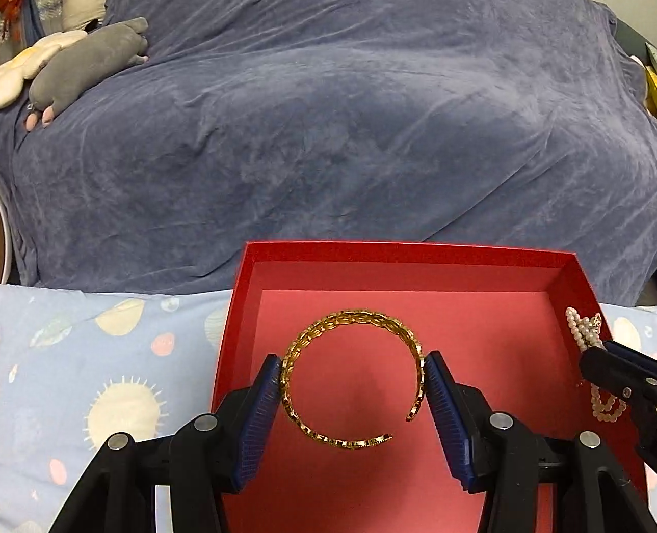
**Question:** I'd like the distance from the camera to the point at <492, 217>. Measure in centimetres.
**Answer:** Around 59.4 centimetres

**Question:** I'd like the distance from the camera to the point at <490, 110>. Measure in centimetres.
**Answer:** Around 50.2 centimetres

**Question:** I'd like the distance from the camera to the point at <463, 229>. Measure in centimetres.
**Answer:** Around 61.4 centimetres

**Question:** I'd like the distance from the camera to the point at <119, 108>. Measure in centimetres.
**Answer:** Around 51.3 centimetres

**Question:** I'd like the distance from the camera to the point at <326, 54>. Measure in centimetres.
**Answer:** Around 60.5 centimetres

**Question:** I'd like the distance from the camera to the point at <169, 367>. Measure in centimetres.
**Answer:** Around 18.6 centimetres

